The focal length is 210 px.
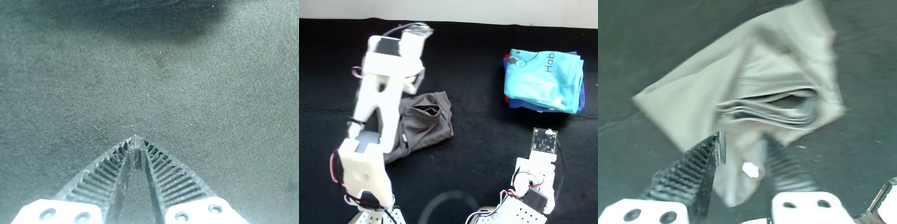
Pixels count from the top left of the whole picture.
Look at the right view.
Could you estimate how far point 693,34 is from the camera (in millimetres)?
182

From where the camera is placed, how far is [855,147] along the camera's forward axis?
0.229m

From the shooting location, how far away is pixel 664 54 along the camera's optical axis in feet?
0.621

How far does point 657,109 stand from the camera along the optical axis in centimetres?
20.6

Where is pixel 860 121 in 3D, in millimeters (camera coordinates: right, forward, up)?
(120, 216, -13)

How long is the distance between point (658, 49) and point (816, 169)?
206 mm

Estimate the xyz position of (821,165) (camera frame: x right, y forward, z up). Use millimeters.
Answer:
(89, 239, -64)

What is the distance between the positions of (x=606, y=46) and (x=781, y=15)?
0.510 ft

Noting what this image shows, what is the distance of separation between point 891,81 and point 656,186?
0.212m

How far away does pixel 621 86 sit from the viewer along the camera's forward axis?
0.203 meters

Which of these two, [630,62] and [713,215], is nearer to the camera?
[630,62]

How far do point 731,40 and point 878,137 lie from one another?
0.181m

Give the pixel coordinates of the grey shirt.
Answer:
[752, 88]

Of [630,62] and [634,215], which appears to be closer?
[634,215]

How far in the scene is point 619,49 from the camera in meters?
0.190

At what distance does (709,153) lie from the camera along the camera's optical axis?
11.0 cm

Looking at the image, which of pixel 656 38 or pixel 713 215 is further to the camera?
pixel 713 215

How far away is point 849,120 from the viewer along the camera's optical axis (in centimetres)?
21.7
